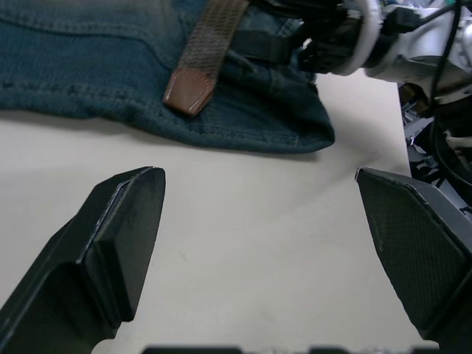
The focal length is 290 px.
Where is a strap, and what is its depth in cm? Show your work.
Location: (190, 88)
Endpoints: (186, 45), (223, 59)
Apparent size = sqrt((223 - 186)**2 + (59 - 45)**2) = 40 px
True size ~ 3.0 cm
Depth = focal length * true size / apparent size = 290 * 3.0 / 40 = 21.8 cm
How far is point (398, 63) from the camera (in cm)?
24.4
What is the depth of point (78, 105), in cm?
17.0
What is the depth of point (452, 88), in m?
0.257
